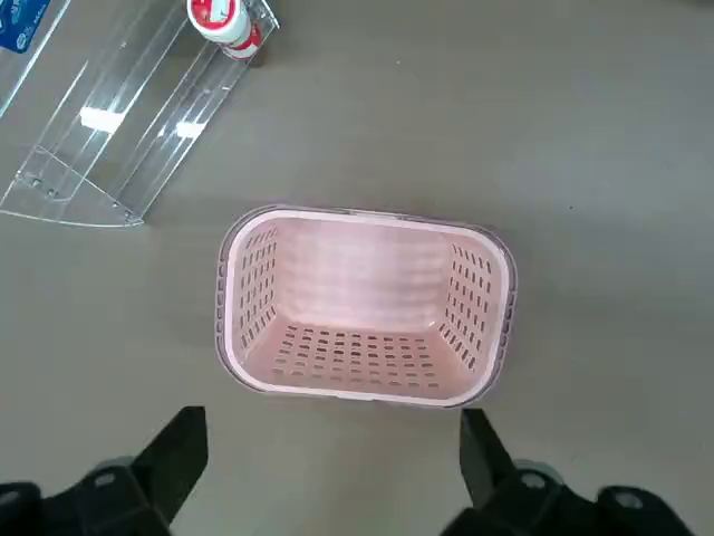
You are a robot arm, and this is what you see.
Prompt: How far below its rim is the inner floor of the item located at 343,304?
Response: 17.1 centimetres

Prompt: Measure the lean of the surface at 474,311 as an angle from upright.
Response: 5°

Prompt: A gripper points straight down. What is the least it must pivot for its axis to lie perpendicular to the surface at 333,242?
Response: 2°

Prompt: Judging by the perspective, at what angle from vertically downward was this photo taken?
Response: 12°

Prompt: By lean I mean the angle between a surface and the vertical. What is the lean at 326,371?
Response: 3°

